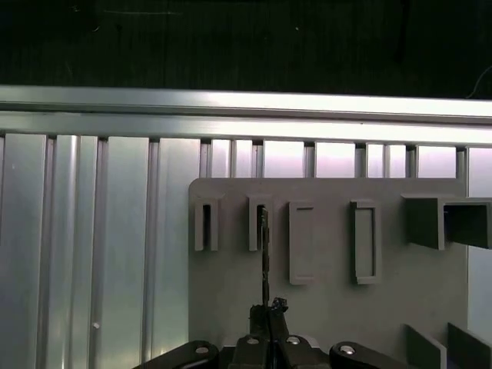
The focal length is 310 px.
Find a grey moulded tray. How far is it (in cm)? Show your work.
Pixel: (352, 269)
Opposite edges: (189, 273), (467, 273)
Apparent size = 467 − 189 = 278 px
Actual size ≈ 20.8 cm
Depth = focal length × actual size / apparent size = 310 × 20.8 / 278 = 23.2 cm
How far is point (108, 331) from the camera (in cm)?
22.8
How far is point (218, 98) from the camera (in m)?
0.232
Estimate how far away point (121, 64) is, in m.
1.036
